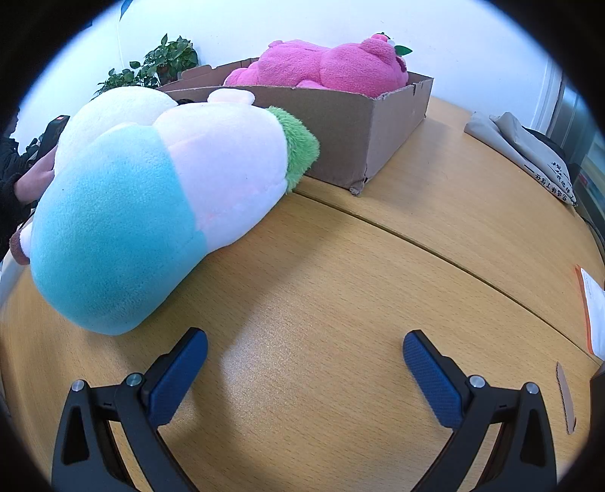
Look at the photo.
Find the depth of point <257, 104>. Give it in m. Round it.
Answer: 0.16
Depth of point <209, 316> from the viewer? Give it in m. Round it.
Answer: 0.12
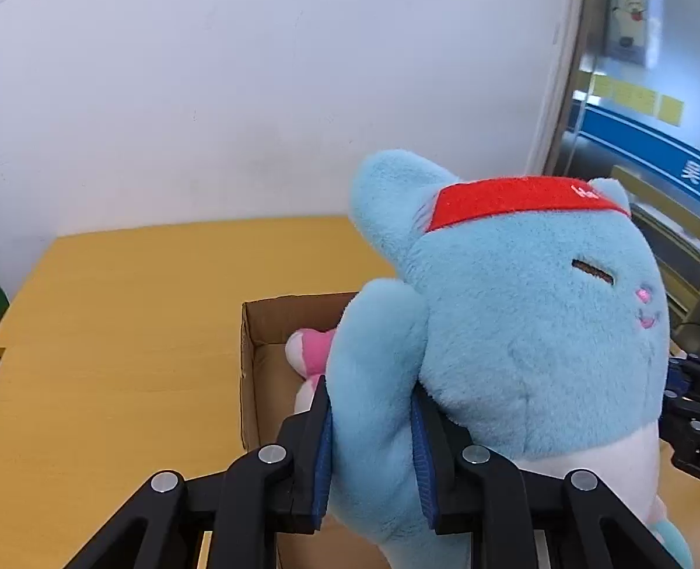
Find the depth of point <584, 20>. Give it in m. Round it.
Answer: 0.68
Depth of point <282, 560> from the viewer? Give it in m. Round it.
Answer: 0.26
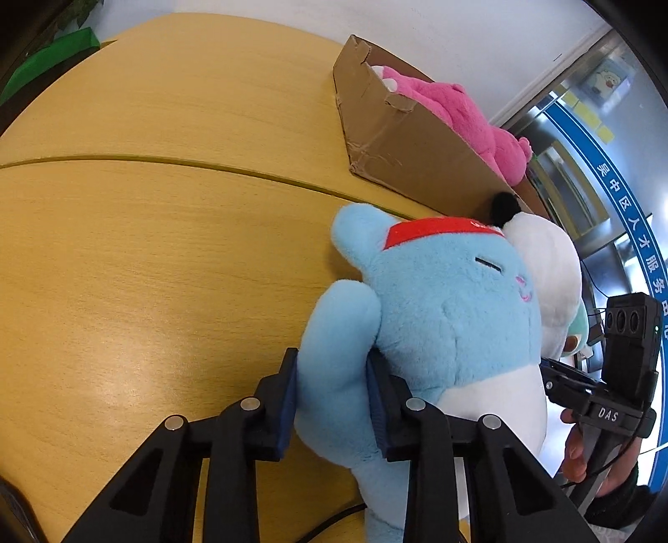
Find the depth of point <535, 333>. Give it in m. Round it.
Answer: 0.09
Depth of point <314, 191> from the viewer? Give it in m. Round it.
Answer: 0.21
